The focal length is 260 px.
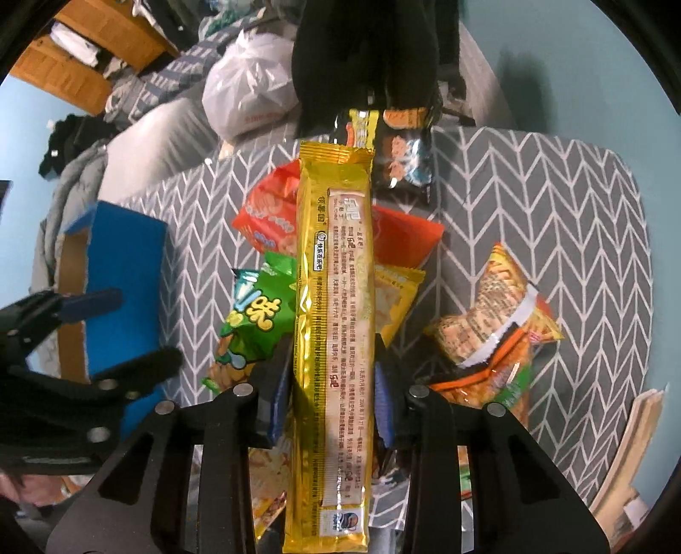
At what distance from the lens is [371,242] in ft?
0.35

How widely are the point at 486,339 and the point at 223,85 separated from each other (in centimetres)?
60.1

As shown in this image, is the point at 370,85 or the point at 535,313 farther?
the point at 370,85

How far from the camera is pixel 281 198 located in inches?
7.82

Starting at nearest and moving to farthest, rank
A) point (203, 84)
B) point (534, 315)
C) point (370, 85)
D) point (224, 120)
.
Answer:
1. point (534, 315)
2. point (370, 85)
3. point (224, 120)
4. point (203, 84)

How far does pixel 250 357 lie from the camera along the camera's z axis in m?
0.15

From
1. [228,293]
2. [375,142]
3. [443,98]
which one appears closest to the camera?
[375,142]

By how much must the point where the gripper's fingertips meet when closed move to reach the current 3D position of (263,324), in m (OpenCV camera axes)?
(-0.040, -0.008, 0.022)

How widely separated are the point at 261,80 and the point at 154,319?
18.86 inches

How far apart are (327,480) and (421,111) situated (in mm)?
238

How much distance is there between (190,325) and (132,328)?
0.08 metres

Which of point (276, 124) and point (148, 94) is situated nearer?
point (276, 124)

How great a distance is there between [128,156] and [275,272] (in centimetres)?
127.9

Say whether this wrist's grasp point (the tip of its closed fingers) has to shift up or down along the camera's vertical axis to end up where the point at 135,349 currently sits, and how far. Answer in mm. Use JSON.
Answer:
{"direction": "down", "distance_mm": 52}

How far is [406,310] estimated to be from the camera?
6.04 inches

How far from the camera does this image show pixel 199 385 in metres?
0.26

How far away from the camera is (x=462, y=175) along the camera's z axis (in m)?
0.19

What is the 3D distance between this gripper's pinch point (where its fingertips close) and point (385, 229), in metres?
0.09

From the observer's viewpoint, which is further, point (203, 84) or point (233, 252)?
point (203, 84)

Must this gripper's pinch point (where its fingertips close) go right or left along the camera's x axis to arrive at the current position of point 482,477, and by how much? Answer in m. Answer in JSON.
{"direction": "right", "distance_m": 0.040}

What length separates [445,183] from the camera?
19.3cm

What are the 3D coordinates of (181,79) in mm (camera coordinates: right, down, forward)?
(-855, -1133, 1013)

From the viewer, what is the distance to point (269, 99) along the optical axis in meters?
0.44

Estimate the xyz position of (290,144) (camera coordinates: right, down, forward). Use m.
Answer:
(-0.041, -0.137, 0.249)

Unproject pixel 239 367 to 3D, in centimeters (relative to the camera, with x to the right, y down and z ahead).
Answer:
(-5.4, 5.5, 14.4)

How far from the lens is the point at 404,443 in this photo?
62 millimetres

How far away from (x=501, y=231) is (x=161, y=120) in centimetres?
127.6
